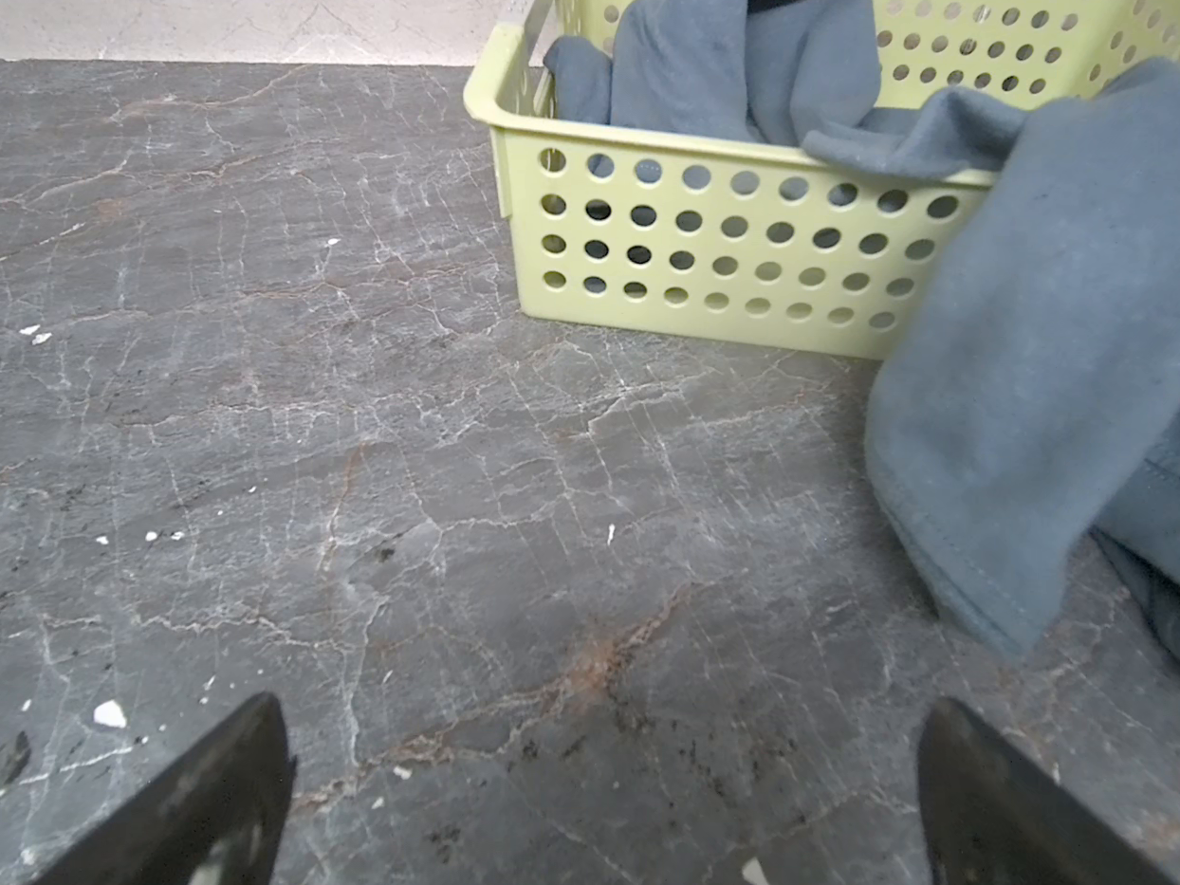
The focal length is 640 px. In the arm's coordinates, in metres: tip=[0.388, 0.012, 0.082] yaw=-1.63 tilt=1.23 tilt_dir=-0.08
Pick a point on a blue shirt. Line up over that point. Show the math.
Blue shirt: pixel (1167, 284)
Going straight down, the gripper lands at: (587, 828)
Gap right in the picture ~ 0.135 m
Gap up in the picture ~ 0.087 m
Picture right, in the arm's axes = (cos(yaw), sin(yaw)) = (cos(-1.63), sin(-1.63)) = (-0.059, -0.998)
Picture up, in the arm's axes = (-sin(yaw), cos(yaw)) = (0.998, -0.059)
Move = gap right * picture right + gap up * picture up = 0.135 * (-0.059, -0.998) + 0.087 * (0.998, -0.059) = (0.079, -0.140) m
New position = tip + move = (0.388, 0.012) + (0.079, -0.140) = (0.467, -0.128) m
Distance to move = sqrt(0.079**2 + (-0.140)**2) = 0.161 m
Lined up to begin with (within 0.02 m)? 0.161 >= 0.02, so no
